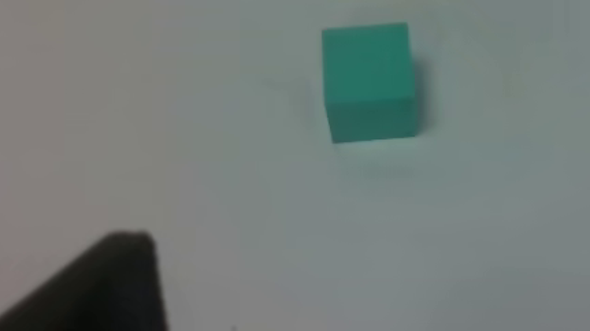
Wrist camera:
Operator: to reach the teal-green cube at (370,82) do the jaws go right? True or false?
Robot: false
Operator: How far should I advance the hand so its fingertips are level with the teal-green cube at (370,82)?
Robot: 23.7 centimetres
